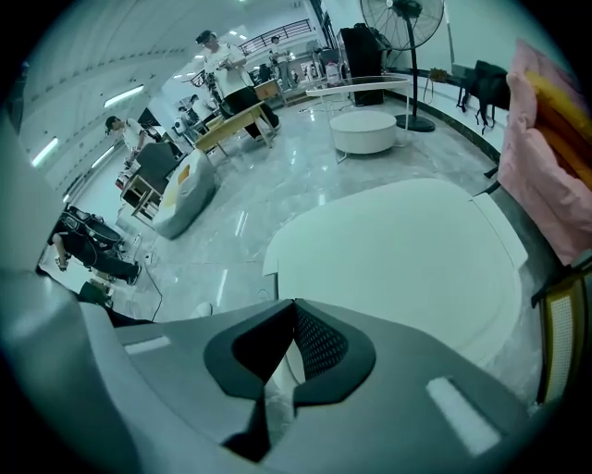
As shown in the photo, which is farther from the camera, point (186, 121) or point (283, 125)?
point (186, 121)

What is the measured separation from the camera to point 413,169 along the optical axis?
0.625 metres

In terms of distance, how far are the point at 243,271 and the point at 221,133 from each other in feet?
4.764

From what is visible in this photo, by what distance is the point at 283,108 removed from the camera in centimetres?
281.7

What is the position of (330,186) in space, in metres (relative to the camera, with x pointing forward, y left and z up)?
(0.753, -0.185, 0.247)

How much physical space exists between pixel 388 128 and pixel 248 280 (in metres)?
1.104

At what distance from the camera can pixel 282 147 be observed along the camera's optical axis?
1.280 meters

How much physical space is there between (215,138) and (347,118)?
4.379 ft

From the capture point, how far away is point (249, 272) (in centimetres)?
62.4

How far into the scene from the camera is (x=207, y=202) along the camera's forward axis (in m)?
1.192

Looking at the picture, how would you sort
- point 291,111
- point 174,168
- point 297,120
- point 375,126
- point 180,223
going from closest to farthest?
point 375,126, point 180,223, point 174,168, point 297,120, point 291,111

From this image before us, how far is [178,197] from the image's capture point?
2.926 feet

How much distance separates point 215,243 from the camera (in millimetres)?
820

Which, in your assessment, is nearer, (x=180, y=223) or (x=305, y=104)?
(x=180, y=223)

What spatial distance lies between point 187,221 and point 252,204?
2.277ft

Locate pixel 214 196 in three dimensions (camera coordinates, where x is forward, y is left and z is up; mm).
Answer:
(1200, 807, 323)

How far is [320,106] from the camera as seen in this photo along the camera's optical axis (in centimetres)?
194.1
